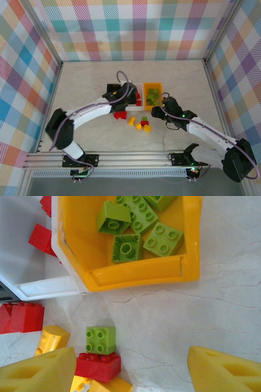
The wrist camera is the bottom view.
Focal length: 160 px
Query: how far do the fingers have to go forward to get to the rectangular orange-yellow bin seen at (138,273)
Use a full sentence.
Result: The approach-axis offset between the TCP and the rectangular orange-yellow bin seen at (138,273) is 3.2 in.
